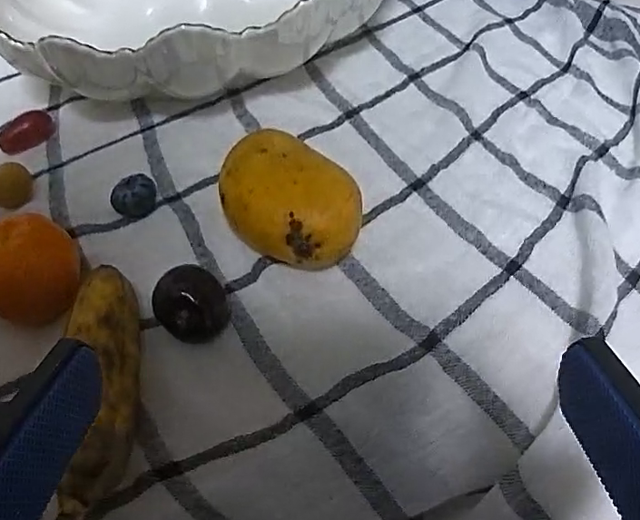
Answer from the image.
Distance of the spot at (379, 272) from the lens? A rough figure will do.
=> Somewhere near 23 centimetres.
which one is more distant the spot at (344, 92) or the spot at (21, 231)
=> The spot at (344, 92), it's more distant.
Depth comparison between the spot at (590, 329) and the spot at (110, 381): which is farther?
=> The spot at (590, 329) is the farther one.
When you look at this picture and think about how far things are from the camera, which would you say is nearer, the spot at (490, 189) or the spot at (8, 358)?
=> The nearer one is the spot at (8, 358).
